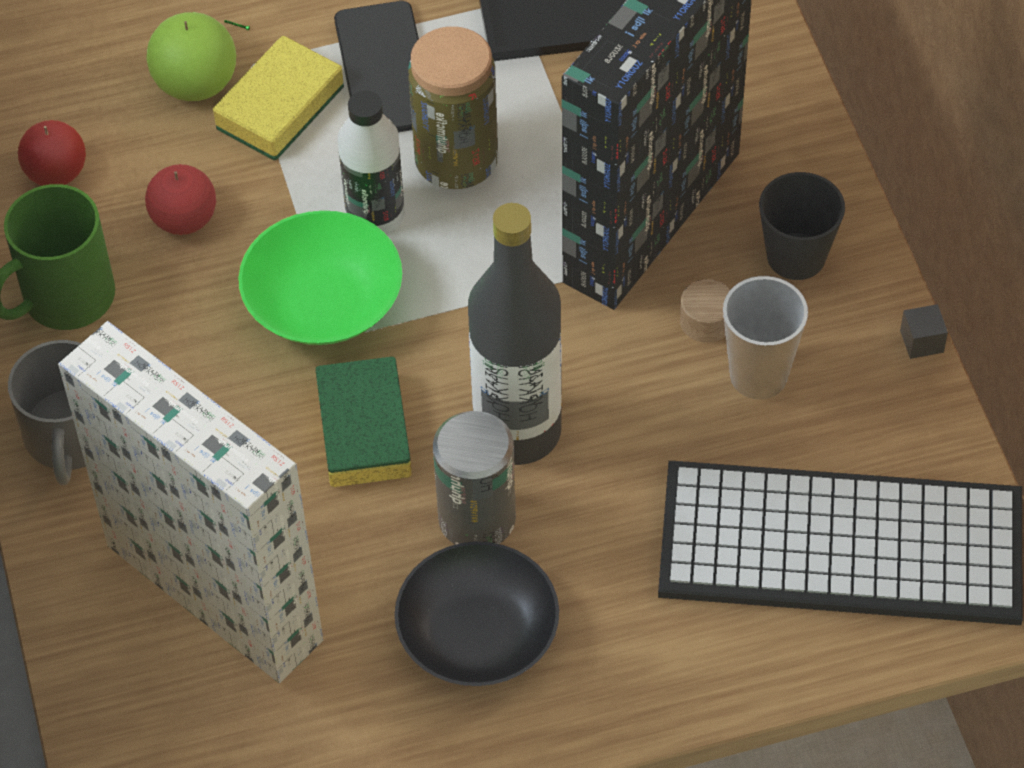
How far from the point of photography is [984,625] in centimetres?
229.7

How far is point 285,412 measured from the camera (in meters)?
2.427

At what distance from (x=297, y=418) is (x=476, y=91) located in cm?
33.0

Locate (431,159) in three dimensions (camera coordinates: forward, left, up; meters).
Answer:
(2.526, 0.073, 0.204)

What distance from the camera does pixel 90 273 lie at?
2.432m

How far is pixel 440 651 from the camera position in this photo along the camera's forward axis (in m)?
2.287

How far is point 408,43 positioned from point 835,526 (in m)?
0.660

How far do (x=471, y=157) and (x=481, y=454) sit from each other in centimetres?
37.3

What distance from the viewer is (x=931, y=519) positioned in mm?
2335

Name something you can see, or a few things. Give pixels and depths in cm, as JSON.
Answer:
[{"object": "sponge", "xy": [278, 98], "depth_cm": 258.5}, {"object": "block", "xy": [923, 331], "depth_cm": 242.5}]

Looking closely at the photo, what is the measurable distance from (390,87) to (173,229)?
10.31 inches

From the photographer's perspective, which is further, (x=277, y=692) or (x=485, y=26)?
(x=485, y=26)

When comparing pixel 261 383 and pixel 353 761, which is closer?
pixel 353 761

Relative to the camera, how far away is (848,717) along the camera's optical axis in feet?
7.446

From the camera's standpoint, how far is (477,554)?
2.318 metres

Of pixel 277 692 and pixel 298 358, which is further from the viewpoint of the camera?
pixel 298 358

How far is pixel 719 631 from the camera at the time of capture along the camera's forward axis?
229.8 centimetres

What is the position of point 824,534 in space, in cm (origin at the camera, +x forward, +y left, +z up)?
(233.2, -26.3, -12.6)
